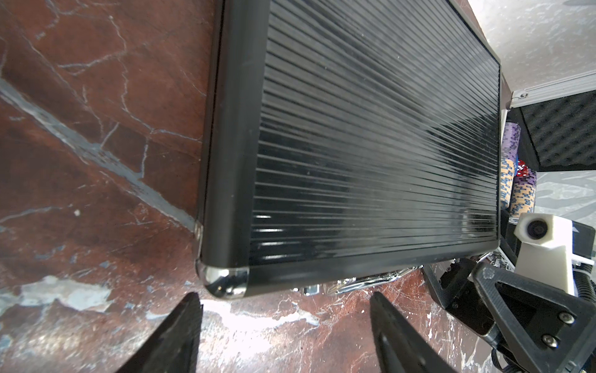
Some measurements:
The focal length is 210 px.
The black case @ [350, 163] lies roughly 6.9 centimetres from the fingertips.
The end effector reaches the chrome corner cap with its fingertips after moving 2.5 centimetres left, 2.7 centimetres up and 1.1 centimetres back.
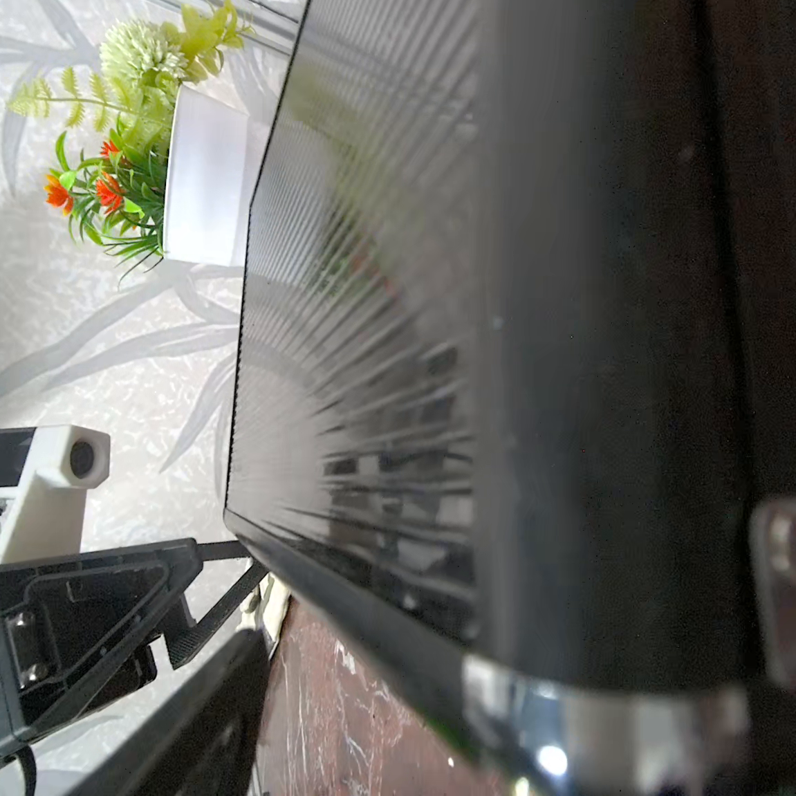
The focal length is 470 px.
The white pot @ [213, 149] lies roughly 37.6 centimetres from the fingertips.
